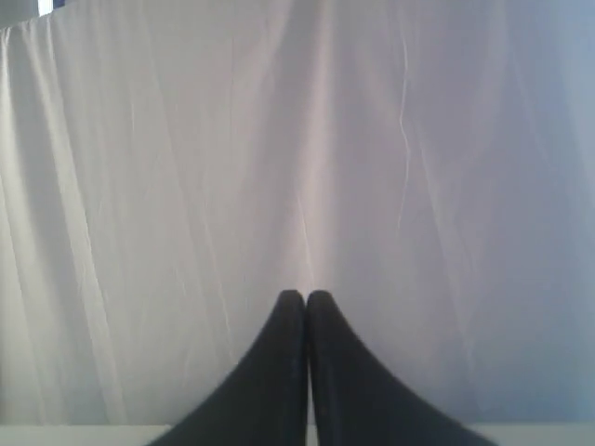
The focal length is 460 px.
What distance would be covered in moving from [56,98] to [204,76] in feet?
1.36

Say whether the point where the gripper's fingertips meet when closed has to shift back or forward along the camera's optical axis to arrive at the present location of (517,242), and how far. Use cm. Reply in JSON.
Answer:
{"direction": "forward", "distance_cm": 64.9}

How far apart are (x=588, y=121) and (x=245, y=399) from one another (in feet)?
2.68

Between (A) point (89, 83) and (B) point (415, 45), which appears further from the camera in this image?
(A) point (89, 83)

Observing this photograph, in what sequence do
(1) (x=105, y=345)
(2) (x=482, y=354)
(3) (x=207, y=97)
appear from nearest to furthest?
(2) (x=482, y=354) < (3) (x=207, y=97) < (1) (x=105, y=345)

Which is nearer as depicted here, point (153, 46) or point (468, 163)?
point (468, 163)

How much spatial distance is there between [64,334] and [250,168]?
0.66m

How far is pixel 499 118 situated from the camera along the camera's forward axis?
78.0cm

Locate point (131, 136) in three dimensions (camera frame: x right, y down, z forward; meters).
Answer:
(-0.379, -0.154, 1.060)

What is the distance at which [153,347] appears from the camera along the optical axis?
1.06 metres

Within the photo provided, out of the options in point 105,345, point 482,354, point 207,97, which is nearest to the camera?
point 482,354

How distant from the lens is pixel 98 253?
1.11 m

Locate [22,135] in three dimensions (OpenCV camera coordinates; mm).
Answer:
(-684, -169, 1156)

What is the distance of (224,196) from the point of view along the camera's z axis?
983 millimetres

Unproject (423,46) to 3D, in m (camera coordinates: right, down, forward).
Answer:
(0.227, -0.278, 0.821)

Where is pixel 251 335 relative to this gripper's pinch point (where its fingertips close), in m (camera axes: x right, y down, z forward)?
(-0.096, 0.247, 0.846)

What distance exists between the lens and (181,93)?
1.01 m

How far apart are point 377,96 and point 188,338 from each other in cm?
66.1

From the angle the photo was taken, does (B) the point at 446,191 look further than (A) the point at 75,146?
No

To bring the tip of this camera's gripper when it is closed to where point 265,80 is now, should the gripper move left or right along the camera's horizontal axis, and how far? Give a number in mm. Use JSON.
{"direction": "left", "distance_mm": 65}

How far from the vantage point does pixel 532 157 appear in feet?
2.49

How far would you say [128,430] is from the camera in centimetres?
93.2

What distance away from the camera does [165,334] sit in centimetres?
104.8

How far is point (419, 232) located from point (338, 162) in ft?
0.66

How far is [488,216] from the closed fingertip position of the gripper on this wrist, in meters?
0.74

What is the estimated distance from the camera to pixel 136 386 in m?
1.09

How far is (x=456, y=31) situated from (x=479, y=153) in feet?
0.71
